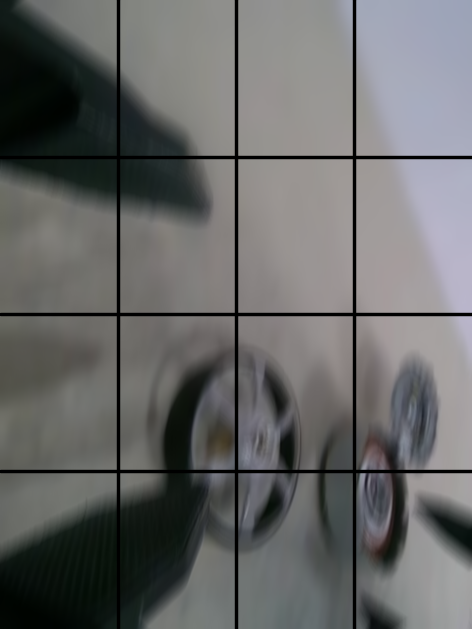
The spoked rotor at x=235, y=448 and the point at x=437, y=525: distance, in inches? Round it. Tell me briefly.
Around 7 inches.

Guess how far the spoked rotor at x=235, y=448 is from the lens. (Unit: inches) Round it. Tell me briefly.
7 inches from the camera.

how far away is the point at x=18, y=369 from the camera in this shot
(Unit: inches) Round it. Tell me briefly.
It's roughly 5 inches from the lens.

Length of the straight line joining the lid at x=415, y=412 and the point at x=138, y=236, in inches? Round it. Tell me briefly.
About 11 inches apart.

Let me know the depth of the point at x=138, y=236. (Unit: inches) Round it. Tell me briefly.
It's roughly 7 inches from the lens.

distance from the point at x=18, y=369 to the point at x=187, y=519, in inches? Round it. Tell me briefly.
It comes to 3 inches.

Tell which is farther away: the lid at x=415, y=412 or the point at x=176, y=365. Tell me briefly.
The lid at x=415, y=412.

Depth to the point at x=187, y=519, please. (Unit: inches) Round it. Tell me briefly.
Close to 3 inches.

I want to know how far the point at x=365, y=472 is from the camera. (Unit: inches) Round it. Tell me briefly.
Depth: 10 inches.

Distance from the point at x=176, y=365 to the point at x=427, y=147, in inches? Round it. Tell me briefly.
Around 24 inches, point to point.

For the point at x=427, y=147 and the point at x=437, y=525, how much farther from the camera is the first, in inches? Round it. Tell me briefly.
Close to 14 inches.

